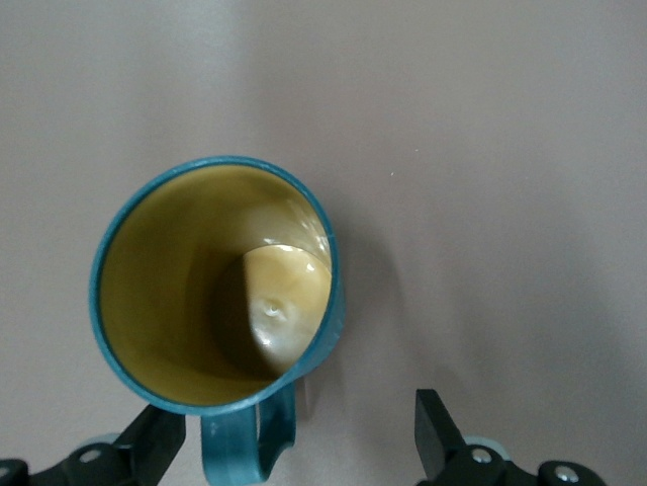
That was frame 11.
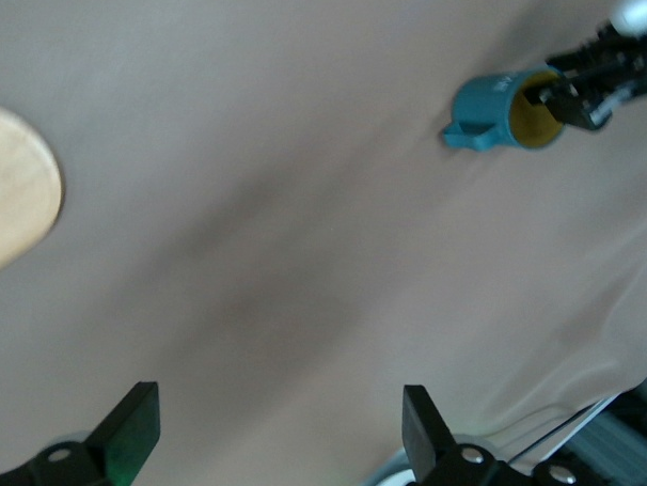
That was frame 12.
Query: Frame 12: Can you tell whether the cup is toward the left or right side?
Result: Right.
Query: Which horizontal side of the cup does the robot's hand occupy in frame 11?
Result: Right.
